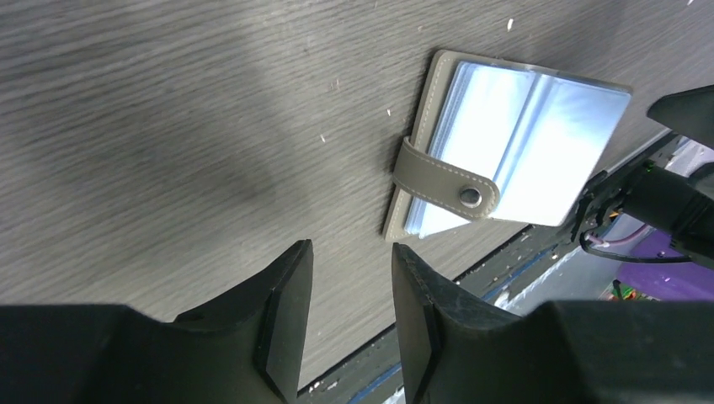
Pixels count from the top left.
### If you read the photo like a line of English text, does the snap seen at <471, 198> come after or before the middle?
After.

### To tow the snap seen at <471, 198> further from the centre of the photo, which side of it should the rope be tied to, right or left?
Right.

